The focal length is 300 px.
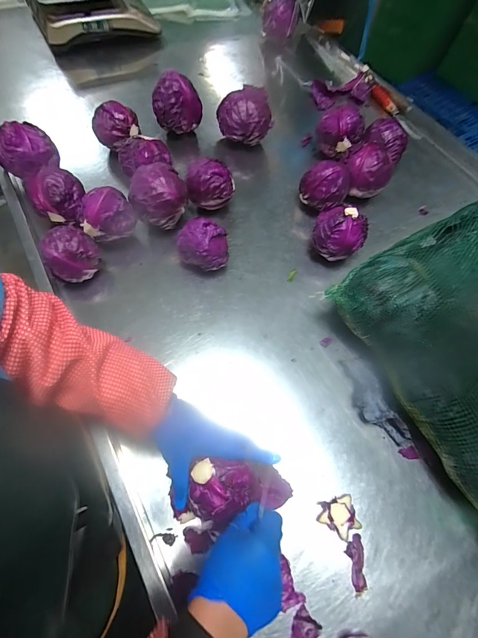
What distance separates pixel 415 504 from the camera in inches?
18.40

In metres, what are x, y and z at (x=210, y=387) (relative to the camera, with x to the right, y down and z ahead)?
(-0.049, 0.120, 0.528)

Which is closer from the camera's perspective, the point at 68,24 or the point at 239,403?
the point at 239,403

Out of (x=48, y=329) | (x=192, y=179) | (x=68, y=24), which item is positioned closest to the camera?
(x=48, y=329)

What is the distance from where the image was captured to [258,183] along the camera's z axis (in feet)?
2.545

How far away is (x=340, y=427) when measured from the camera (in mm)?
503

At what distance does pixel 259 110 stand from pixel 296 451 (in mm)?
742

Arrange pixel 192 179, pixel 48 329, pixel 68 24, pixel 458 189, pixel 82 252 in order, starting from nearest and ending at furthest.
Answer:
pixel 48 329 → pixel 82 252 → pixel 192 179 → pixel 458 189 → pixel 68 24

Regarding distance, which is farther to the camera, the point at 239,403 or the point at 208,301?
the point at 208,301

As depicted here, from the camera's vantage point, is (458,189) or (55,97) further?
(55,97)

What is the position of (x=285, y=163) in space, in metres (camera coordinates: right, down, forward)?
(0.124, -0.415, 0.807)

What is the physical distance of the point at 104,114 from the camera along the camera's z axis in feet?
2.240

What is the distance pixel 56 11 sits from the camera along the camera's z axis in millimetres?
834

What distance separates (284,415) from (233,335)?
0.166 meters

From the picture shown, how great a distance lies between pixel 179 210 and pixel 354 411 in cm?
49.3

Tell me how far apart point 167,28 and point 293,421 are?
132.0cm

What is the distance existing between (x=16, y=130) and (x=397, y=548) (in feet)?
3.262

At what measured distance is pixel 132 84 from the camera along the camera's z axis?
3.125ft

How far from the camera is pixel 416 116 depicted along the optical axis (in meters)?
0.864

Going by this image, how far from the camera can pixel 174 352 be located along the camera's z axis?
1.770 ft

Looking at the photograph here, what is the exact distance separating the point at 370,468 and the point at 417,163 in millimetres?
751

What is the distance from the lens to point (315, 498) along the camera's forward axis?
1.516ft

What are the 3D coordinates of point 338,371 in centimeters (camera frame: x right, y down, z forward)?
(18.1, 9.5, 54.9)
